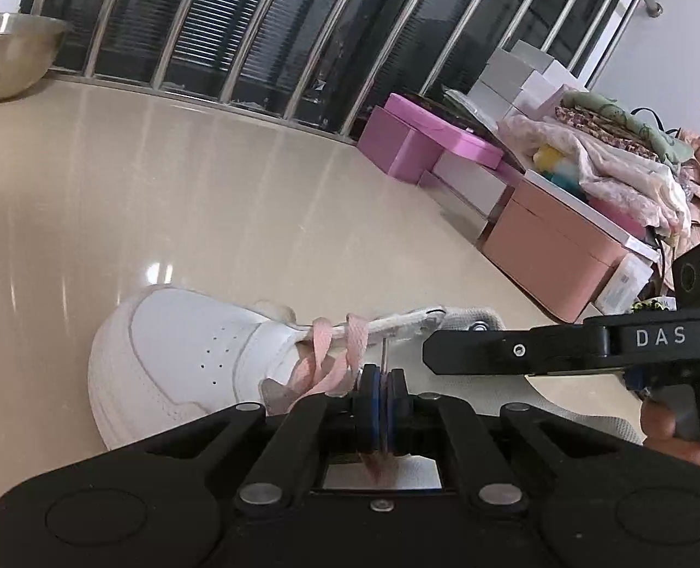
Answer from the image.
The white sneaker @ [180, 354] sits 0.139 m from the camera.
Of the peach box @ [551, 257] and the barred railing @ [332, 22], the lower depth value goes to the peach box.
Pixel [499, 159] lies at roughly 0.656 m from the camera.
The distance from the camera to pixel [117, 175] comes out to 0.330 m.
Relative to the camera, pixel [234, 59] sits at a depth of 0.618 m.
